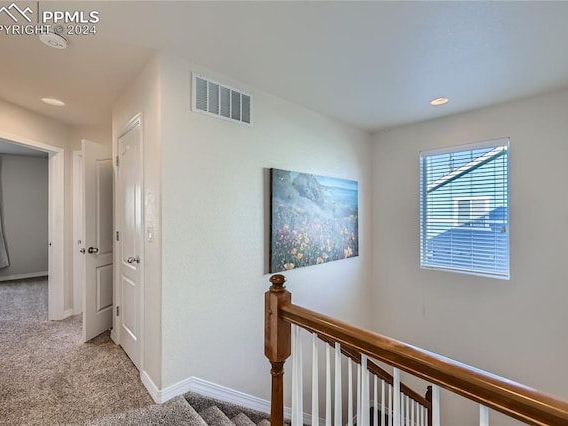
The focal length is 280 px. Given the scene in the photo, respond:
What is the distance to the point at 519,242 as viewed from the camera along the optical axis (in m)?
2.55

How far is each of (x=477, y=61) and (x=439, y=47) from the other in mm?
374

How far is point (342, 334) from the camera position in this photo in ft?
3.54

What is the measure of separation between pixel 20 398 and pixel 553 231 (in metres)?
4.25

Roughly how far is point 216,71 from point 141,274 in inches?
63.8

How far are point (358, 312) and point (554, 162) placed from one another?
245 cm

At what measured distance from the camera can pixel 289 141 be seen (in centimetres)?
270

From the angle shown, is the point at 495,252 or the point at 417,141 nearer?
the point at 495,252

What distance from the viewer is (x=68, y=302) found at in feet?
11.5

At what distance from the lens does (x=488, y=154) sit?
8.99 feet

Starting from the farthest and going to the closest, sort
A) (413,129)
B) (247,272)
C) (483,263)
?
(413,129) > (483,263) > (247,272)

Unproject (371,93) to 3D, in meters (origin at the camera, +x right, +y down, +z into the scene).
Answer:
(0.77, -1.05, 2.46)

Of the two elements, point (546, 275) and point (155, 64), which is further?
point (546, 275)

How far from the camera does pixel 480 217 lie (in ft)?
9.19

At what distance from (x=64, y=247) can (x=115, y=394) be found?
2.26 m

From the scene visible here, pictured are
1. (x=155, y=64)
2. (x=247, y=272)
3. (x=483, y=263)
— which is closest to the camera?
(x=155, y=64)

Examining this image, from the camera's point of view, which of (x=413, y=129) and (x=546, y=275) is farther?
(x=413, y=129)

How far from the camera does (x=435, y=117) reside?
9.89 feet

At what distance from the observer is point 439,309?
3.05 m

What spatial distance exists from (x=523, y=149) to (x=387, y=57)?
171cm

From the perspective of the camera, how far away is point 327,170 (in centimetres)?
310

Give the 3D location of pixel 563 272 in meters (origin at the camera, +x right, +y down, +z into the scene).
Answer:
(2.40, 0.51, 2.33)

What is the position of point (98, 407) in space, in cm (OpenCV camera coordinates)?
(-118, 124, 184)
